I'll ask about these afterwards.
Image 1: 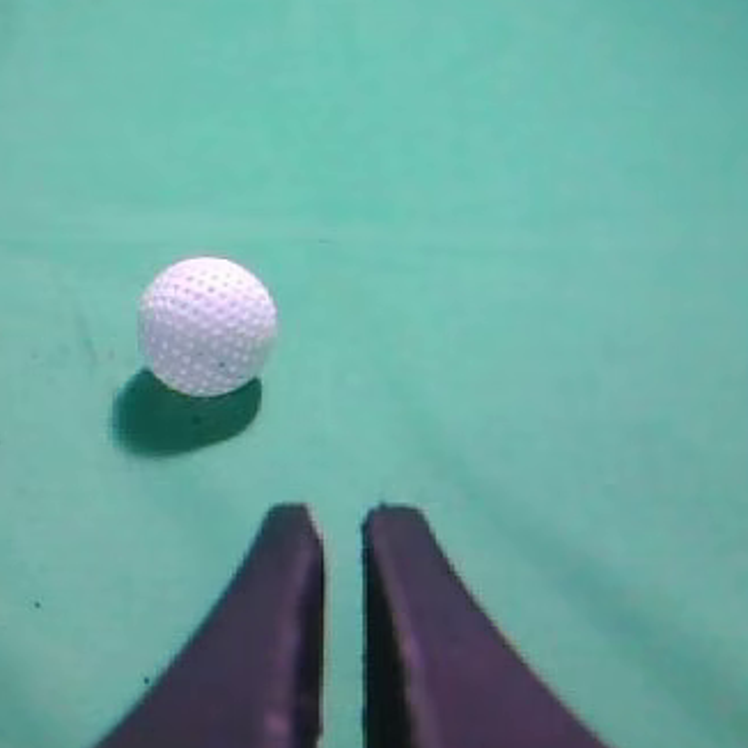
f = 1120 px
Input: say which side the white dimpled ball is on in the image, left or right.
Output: Left
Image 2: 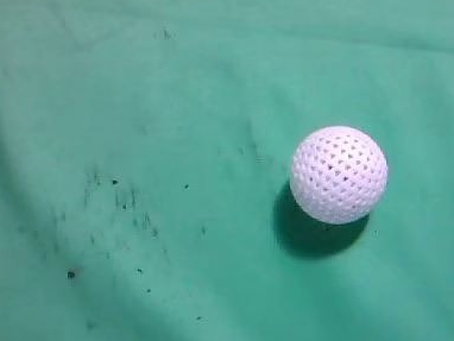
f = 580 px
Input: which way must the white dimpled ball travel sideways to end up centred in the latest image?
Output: Left
